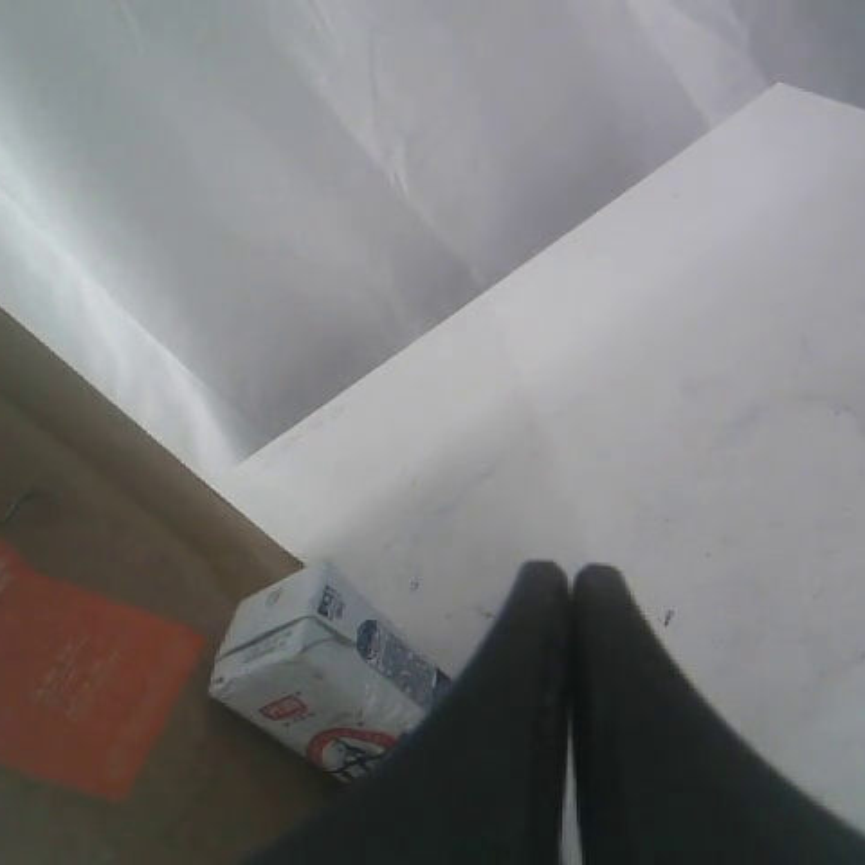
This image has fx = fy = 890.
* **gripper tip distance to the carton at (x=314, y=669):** 21.3 centimeters.
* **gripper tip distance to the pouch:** 24.5 centimeters.
